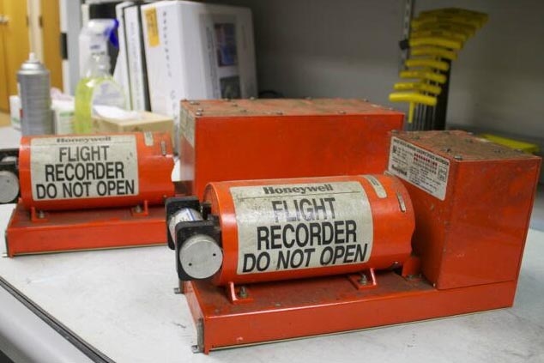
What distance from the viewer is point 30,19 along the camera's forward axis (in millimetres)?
2225

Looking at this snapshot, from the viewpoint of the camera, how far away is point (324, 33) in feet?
5.43

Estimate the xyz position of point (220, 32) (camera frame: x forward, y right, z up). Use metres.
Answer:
(1.51, -0.14, 0.41)

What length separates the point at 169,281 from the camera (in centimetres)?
77

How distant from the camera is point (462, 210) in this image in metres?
0.66

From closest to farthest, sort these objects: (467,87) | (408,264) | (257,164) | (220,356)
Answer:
(220,356) → (408,264) → (257,164) → (467,87)

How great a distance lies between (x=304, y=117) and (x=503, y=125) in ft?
1.85

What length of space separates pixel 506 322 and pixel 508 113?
2.22ft

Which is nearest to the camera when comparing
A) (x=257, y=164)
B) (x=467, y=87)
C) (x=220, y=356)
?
(x=220, y=356)

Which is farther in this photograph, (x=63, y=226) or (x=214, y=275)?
(x=63, y=226)

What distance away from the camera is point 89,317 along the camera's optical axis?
0.66m

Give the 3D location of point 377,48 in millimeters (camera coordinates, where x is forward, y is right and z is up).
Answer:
(1499, 290, 367)

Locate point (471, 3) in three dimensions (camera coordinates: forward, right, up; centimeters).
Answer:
(126, 46, 42)

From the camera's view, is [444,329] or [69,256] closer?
[444,329]

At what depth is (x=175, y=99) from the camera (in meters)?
1.42

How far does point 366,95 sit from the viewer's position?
1.55 m

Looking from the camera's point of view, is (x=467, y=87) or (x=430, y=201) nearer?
(x=430, y=201)

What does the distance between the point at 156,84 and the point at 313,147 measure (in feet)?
2.23

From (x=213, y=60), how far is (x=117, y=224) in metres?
0.73

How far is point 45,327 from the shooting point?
620 millimetres

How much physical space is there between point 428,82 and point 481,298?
575 millimetres

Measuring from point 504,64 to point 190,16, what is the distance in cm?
77

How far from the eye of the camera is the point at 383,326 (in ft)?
2.22
